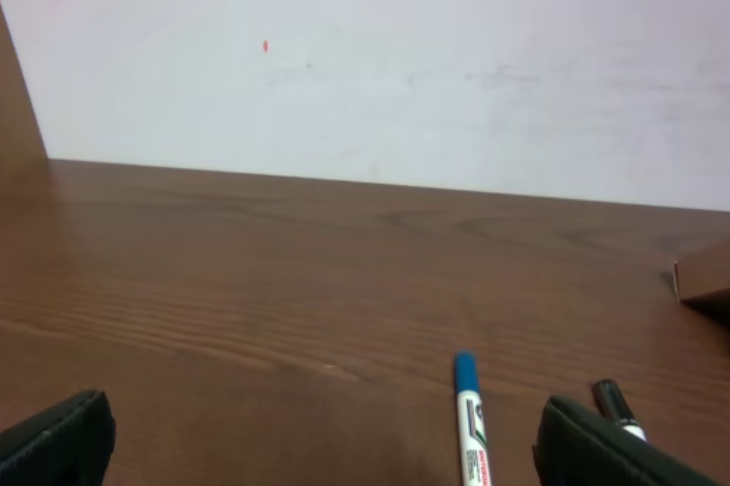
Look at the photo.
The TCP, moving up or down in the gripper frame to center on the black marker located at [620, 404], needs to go 14.2 cm down.
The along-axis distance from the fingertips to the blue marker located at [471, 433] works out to 12.5 cm.
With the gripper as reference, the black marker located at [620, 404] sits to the right.
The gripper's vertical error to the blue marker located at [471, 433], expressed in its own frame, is 14.0 cm down.
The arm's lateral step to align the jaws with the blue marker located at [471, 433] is 8.9 cm to the right.
